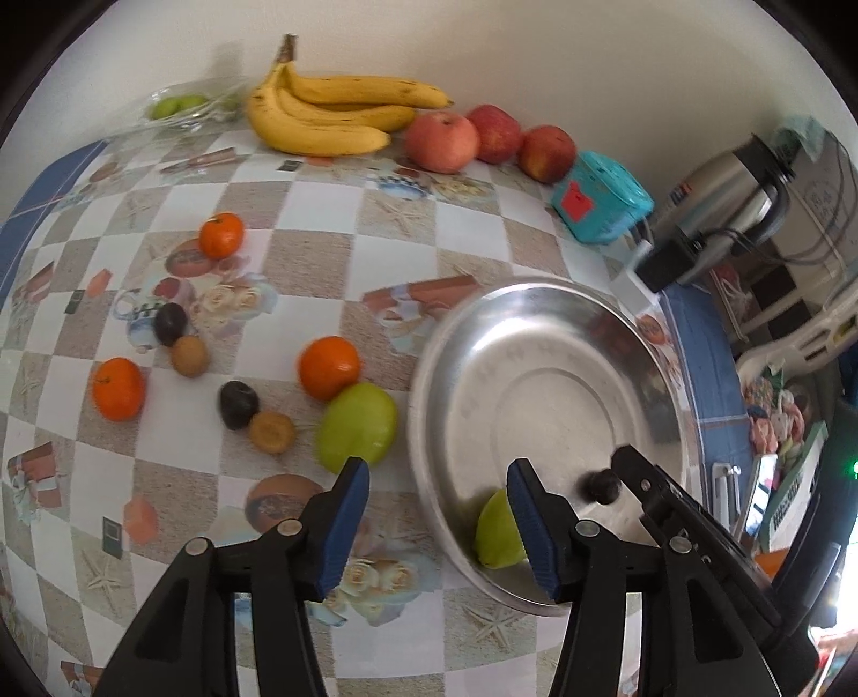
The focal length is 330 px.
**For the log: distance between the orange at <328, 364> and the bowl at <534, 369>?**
14.6 centimetres.

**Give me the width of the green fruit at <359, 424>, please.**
3.6 centimetres.

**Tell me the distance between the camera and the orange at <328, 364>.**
16.2 centimetres.

